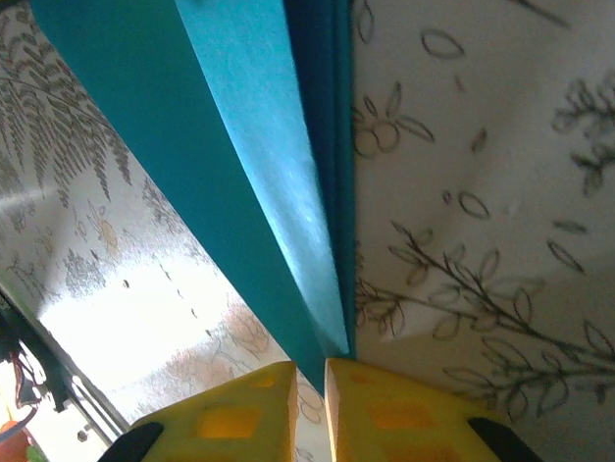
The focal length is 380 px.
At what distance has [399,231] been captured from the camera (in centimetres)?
6.8

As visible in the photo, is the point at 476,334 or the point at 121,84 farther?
the point at 121,84

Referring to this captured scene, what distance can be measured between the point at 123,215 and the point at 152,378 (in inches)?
3.32

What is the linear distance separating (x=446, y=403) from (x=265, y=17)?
74 millimetres

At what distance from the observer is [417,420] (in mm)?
70

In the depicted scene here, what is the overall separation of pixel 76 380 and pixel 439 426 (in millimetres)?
299

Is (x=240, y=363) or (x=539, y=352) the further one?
(x=240, y=363)

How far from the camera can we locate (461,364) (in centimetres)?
7.0

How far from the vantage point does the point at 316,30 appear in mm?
61

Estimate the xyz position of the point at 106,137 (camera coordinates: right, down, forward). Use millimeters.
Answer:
(-64, -30, 121)

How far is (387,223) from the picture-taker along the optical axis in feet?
0.23

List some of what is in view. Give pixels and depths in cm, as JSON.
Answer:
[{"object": "paper", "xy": [279, 193], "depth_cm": 7.8}]

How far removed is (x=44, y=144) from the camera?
0.15 m

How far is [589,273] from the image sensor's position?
0.171ft

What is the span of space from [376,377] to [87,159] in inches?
4.75

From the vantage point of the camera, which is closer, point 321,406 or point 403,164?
point 403,164

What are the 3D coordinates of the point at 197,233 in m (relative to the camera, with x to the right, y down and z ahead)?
(-0.030, 0.001, 0.104)

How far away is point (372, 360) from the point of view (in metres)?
0.08
